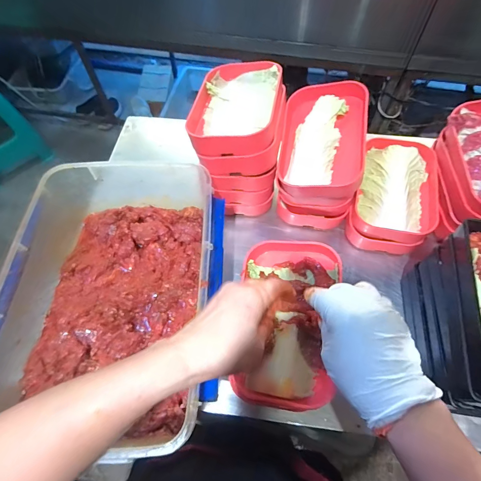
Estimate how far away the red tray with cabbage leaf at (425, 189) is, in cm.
51.7
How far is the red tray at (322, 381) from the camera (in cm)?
38.5
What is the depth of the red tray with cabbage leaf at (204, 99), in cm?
46.8
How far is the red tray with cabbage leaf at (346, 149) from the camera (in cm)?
47.9
